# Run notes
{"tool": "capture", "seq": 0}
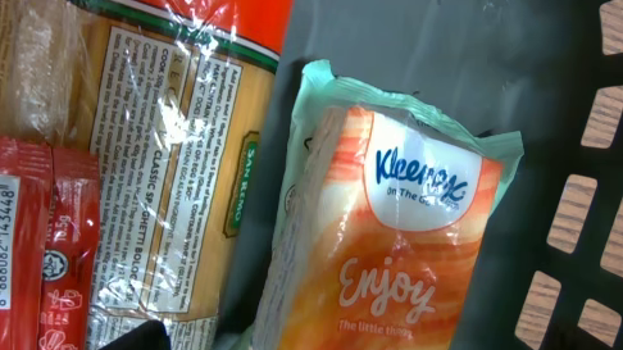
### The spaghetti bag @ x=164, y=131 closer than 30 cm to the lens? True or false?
true

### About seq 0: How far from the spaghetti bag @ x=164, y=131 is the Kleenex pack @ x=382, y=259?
6.8 cm

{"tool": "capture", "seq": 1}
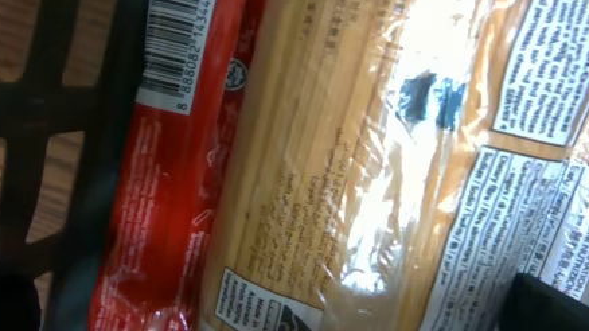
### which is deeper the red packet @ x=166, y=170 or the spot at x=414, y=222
the red packet @ x=166, y=170

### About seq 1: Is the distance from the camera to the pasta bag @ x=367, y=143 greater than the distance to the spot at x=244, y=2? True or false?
false

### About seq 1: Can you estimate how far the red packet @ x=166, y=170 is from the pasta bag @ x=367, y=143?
5.6 cm

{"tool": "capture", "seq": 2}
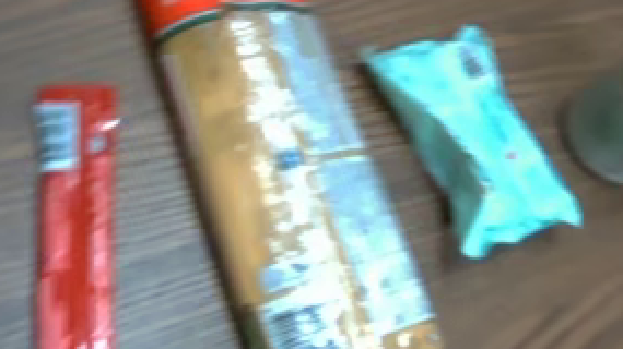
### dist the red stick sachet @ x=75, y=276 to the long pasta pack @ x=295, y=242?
9.0 cm

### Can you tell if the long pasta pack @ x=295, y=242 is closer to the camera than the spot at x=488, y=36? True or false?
true

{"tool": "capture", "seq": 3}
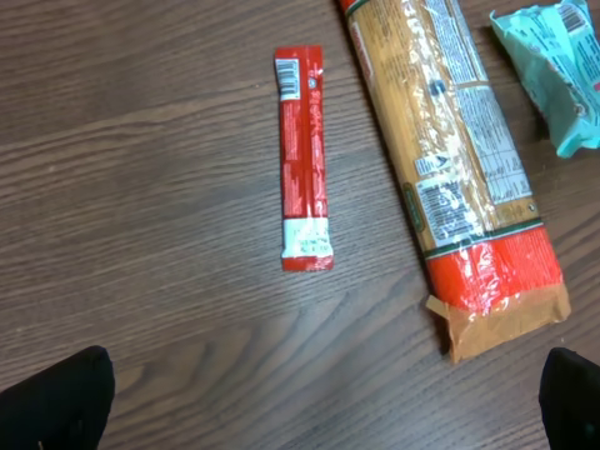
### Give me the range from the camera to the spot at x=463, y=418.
26.1 cm

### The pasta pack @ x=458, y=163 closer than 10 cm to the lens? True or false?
false

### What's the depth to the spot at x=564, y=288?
25.1 cm

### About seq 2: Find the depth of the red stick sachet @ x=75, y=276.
29.1 cm

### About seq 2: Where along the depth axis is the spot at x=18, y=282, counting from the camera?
29.2 cm

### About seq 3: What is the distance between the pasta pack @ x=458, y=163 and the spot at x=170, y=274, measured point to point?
19.8 cm

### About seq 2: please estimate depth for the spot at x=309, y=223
31.0 cm

